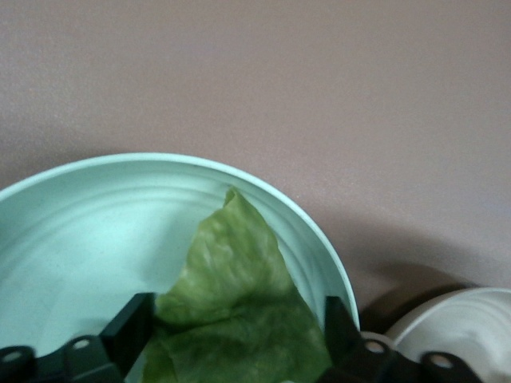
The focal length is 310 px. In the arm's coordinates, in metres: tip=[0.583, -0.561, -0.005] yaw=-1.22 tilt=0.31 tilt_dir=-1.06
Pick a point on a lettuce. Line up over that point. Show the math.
Lettuce: pixel (235, 321)
Where the gripper would land: (238, 311)
Offset right in the picture ≈ -0.008 m
Offset up in the picture ≈ 0.007 m (as if seen from straight overhead; perspective puts the point's pixel below the landing spot)
Picture right, in the arm's axes = (cos(yaw), sin(yaw)) = (cos(-1.22), sin(-1.22)) = (0.344, -0.939)
Picture up, in the arm's axes = (-sin(yaw), cos(yaw)) = (0.939, 0.344)
Move = offset right · picture right + offset up · picture up = -0.008 · (0.344, -0.939) + 0.007 · (0.939, 0.344) = (0.004, 0.010) m
Target = tip + move = (0.583, -0.561) + (0.004, 0.010) = (0.587, -0.551) m
Length of the move = √(0.004² + 0.010²) = 0.011 m
Lined up before moving (within 0.02 m)? 0.011 < 0.02, so yes
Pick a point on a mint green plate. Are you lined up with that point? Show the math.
Mint green plate: pixel (97, 230)
Where the gripper would land: (238, 311)
Offset right in the picture ≈ -0.064 m
Offset up in the picture ≈ 0.048 m
Picture right, in the arm's axes = (cos(yaw), sin(yaw)) = (cos(-1.22), sin(-1.22)) = (0.344, -0.939)
Picture up, in the arm's axes = (-sin(yaw), cos(yaw)) = (0.939, 0.344)
Move = offset right · picture right + offset up · picture up = -0.064 · (0.344, -0.939) + 0.048 · (0.939, 0.344) = (0.023, 0.077) m
Target = tip + move = (0.583, -0.561) + (0.023, 0.077) = (0.606, -0.484) m
Length of the move = √(0.023² + 0.077²) = 0.080 m
Lined up (within 0.02 m)? 0.080 ≥ 0.02, so no
